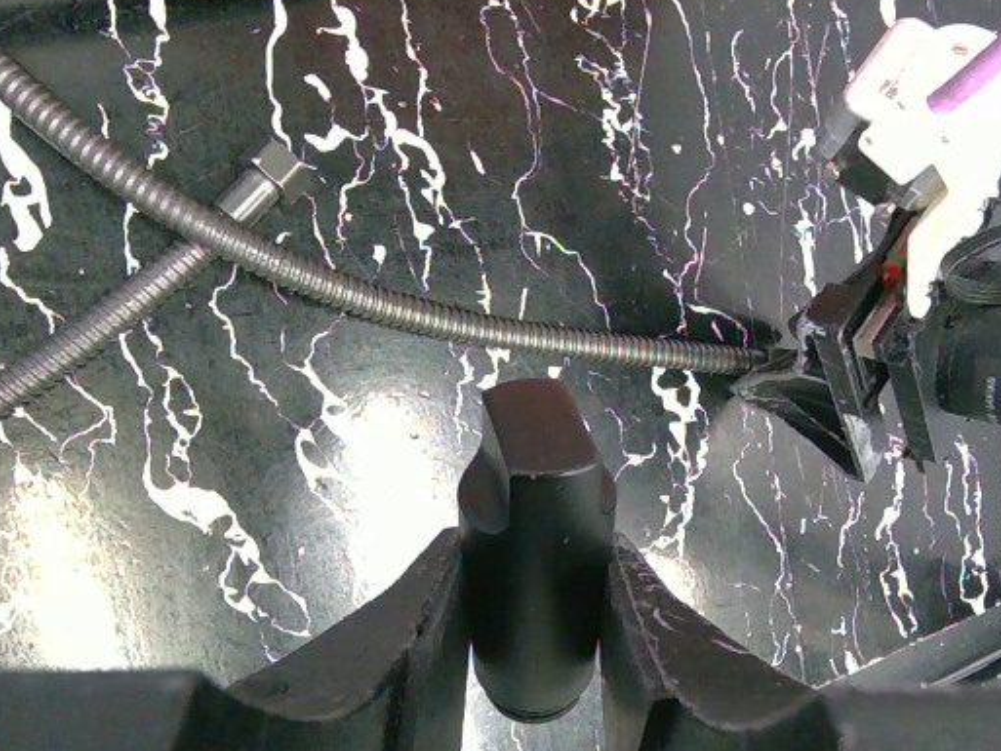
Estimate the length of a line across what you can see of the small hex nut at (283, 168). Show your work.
Actual size ≈ 2.1 cm
Edge pixels: (264, 150), (307, 192)
Size in the image = √((307 - 264)² + (192 - 150)²) = 60 px
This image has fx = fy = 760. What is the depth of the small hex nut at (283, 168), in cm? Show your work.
Distance = focal length × actual size / size in the image = 760 × 2.1 / 60 = 26.6 cm
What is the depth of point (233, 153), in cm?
28.5
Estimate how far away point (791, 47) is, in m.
0.388
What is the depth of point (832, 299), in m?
0.260
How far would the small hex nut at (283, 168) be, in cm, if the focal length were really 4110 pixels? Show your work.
Distance = focal length × actual size / size in the image = 4110 × 2.1 / 60 = 143.8 cm
